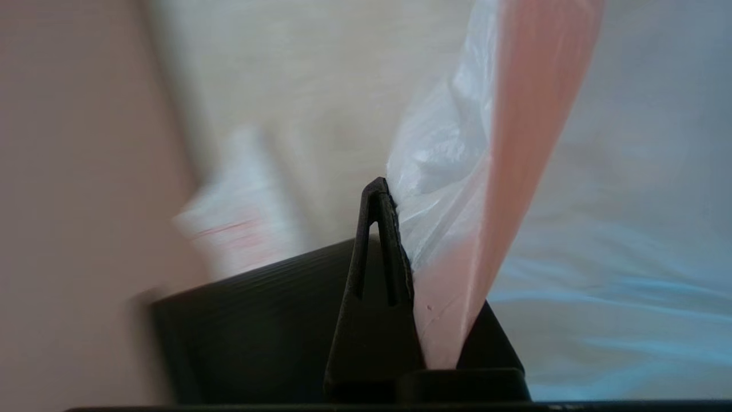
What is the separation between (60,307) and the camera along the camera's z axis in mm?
747

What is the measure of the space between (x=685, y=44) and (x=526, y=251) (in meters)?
0.177

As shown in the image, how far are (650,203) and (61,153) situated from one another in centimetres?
100.6

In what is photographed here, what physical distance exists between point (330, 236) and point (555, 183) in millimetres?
352

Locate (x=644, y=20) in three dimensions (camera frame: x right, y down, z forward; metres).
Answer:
(0.168, -0.114, 0.220)

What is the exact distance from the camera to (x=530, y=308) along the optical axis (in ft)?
1.084

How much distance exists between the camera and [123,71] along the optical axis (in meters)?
0.881

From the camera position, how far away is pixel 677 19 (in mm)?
210

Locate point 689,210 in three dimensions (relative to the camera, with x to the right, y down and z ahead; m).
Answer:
(0.207, 0.001, 0.233)

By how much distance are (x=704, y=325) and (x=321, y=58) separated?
1.696 ft

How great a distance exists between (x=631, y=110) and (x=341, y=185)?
1.214ft

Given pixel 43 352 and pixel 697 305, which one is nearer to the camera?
pixel 697 305

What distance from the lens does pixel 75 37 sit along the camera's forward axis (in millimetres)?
828

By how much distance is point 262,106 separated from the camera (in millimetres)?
667

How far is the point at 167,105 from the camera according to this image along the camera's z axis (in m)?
0.934

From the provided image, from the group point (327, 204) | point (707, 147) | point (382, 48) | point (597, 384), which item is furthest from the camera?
point (327, 204)

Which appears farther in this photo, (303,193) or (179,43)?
(179,43)

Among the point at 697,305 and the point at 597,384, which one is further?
the point at 597,384

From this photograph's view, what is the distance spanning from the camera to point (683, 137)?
0.737 feet

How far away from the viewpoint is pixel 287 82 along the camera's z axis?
0.608 m

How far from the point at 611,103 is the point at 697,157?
5.9 cm

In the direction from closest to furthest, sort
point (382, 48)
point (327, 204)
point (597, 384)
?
1. point (597, 384)
2. point (382, 48)
3. point (327, 204)

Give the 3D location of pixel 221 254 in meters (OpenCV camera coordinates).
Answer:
(-0.293, 0.094, 0.747)
